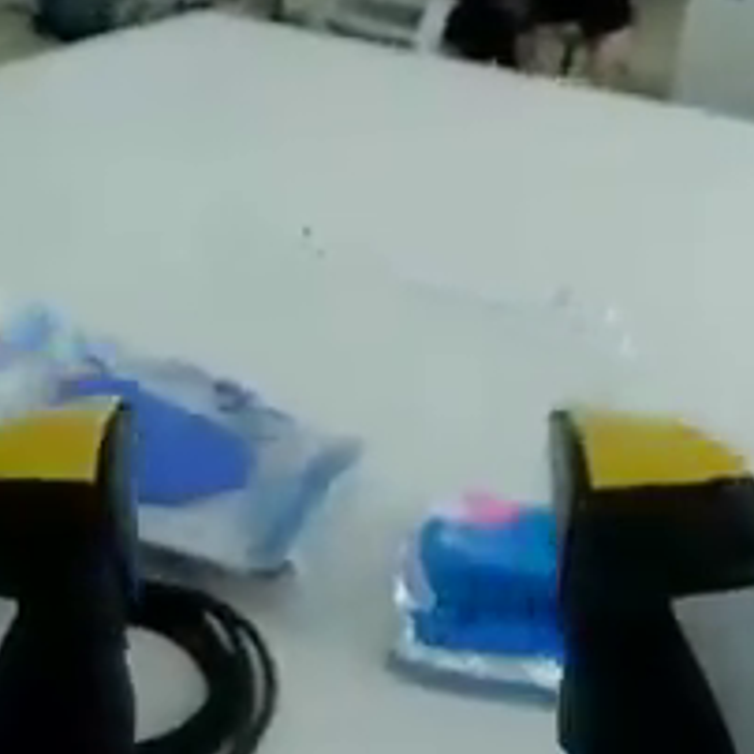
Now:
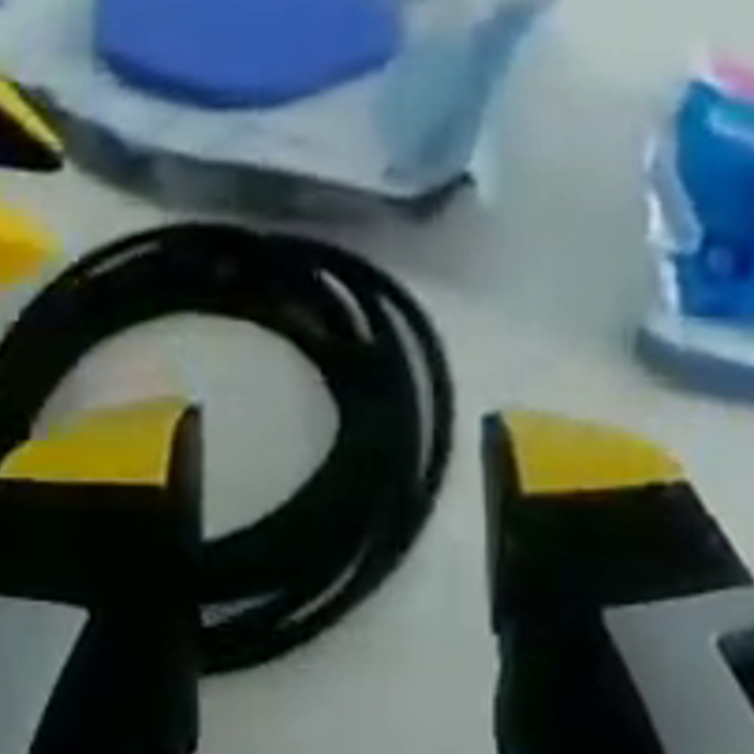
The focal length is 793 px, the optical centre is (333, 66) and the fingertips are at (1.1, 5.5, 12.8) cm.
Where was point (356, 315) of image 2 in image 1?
[222, 635]
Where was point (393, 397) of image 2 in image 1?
[242, 679]
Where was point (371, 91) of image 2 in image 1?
[234, 502]
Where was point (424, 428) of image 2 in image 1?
[258, 700]
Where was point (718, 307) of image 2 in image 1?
[441, 640]
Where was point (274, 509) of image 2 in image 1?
[170, 730]
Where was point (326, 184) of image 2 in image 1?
[203, 559]
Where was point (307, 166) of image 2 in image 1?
[192, 547]
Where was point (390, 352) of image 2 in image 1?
[241, 658]
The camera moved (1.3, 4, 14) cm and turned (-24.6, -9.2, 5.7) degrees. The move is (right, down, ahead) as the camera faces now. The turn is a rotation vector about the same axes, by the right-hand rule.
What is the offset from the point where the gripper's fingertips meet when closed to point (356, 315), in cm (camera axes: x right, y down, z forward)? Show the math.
In image 1: (222, 635)
Lens distortion: too large to triangulate
Estimated depth ≈ 17.6 cm
Right of the camera ≈ 0.5 cm
Down from the camera ≈ 5.7 cm
Offset = (right, down, depth) - fingertips = (0.5, 5.7, 17.6) - (1.1, 5.5, 12.8) = (-0.6, 0.2, 4.8) cm
Between the fingers? no
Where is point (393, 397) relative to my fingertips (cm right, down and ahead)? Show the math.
In image 1: (242, 679)
Lens distortion: too large to triangulate
Estimated depth ≈ 15.7 cm
Right of the camera ≈ 1.3 cm
Down from the camera ≈ 7.0 cm
Offset = (right, down, depth) - fingertips = (1.3, 7.0, 15.7) - (1.1, 5.5, 12.8) = (0.2, 1.5, 2.9) cm
Between the fingers? no
